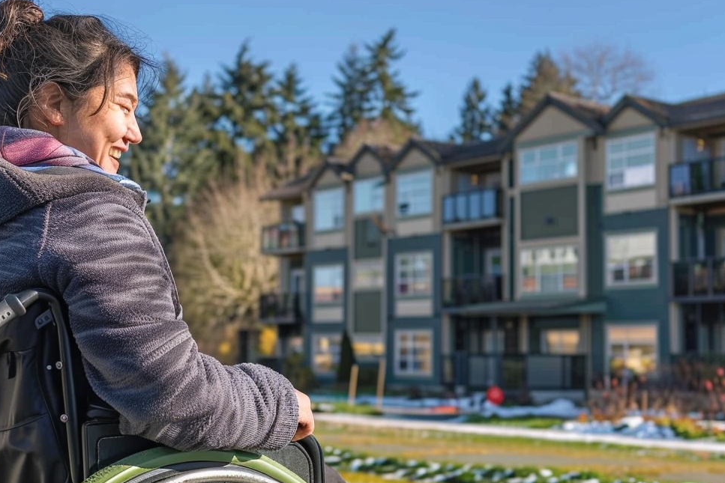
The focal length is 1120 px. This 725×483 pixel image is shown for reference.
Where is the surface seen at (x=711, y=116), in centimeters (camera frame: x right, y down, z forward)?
(1050, -378, 3403)

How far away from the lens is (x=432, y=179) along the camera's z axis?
43.7m

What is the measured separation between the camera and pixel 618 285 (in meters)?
36.3

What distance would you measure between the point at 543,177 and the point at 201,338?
82.4 feet

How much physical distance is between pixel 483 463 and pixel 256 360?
129 feet

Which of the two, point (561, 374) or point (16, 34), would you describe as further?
point (561, 374)

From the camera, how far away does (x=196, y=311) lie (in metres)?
57.1

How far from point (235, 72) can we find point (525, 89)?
20.6 metres

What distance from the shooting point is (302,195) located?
50937mm

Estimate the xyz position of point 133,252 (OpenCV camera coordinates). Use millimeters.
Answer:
(-507, 25, 2463)

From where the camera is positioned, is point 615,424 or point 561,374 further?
point 561,374

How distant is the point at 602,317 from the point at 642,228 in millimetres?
3286

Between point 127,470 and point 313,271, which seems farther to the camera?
point 313,271

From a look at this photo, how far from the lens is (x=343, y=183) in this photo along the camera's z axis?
1887 inches

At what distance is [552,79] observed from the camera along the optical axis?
75.5 m

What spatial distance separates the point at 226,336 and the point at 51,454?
56173 mm

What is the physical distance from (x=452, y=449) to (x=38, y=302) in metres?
15.4

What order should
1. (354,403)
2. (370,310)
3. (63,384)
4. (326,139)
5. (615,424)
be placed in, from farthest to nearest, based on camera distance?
(326,139) > (370,310) > (354,403) > (615,424) > (63,384)

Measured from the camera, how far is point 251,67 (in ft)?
252

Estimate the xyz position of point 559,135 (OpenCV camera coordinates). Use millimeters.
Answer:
(6695, -3620, 38229)

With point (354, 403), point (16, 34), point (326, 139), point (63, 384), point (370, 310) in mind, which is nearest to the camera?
point (63, 384)

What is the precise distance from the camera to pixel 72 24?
2.91 m

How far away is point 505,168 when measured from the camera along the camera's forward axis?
40.4 m
